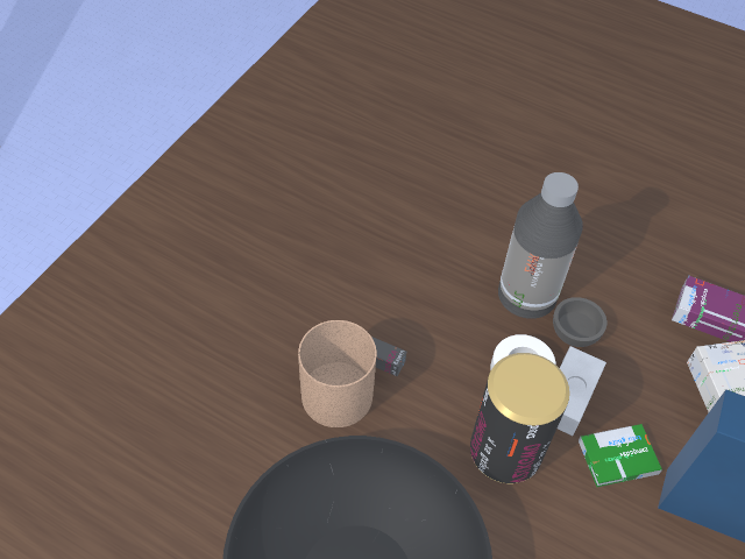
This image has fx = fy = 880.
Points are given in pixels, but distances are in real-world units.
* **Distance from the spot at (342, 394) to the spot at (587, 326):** 27.4 cm
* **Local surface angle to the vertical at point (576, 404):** 90 deg
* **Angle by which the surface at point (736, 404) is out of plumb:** 90 deg
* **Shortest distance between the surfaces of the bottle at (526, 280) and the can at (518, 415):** 11.7 cm
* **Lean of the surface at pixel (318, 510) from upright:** 60 deg
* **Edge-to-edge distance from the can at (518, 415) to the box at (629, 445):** 3.6 cm
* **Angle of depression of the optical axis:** 54 deg
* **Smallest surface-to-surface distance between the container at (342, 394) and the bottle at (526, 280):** 16.4 cm
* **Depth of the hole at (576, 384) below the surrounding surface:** 0.3 cm
